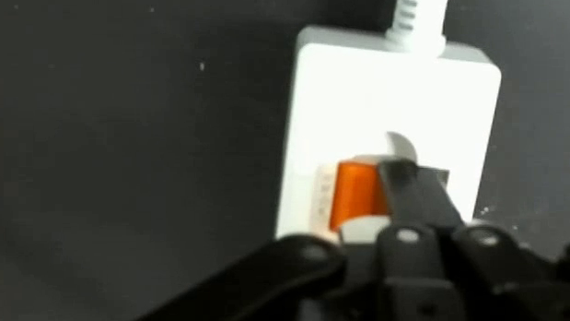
Camera distance of pixel (x=556, y=98) in metres? Tell me briefly. Somewhere near 0.203 metres.
Tell me the distance between the camera and pixel (x=175, y=279). Use metres. Tell me briefly. 0.229 metres.
Estimate, in the real 3D scene, the distance from pixel (x=175, y=279) to pixel (x=478, y=16). Use metres. Answer in a sentence. That's roughly 0.129 metres.
Based on this photo, what's the distance between pixel (x=88, y=184) and pixel (x=304, y=280) in metres? Tell me briefly. approx 0.126 metres
Calculate the distance from pixel (x=232, y=13) to pixel (x=515, y=225). Use metres. Tell me briefly. Around 0.112 metres.
ok so pixel (x=304, y=280) and pixel (x=515, y=225), which one is further away from the camera in this shot
Answer in a sentence. I'd go with pixel (x=515, y=225).
What distance is pixel (x=478, y=16) from the camera at in metres? Tell me briefly. Somewhere near 0.196 metres.
the depth at pixel (x=232, y=13) in metres? Tell me briefly. Depth: 0.199 metres.
